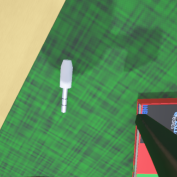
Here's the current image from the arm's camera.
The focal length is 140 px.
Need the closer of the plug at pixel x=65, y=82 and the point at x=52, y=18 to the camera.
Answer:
plug at pixel x=65, y=82
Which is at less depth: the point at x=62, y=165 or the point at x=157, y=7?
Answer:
point at x=157, y=7
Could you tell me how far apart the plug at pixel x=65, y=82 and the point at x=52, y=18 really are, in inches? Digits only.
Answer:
28.5
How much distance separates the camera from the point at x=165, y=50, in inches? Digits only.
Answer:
5.7
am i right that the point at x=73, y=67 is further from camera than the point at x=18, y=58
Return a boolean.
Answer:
False
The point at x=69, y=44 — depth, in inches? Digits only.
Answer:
5.6
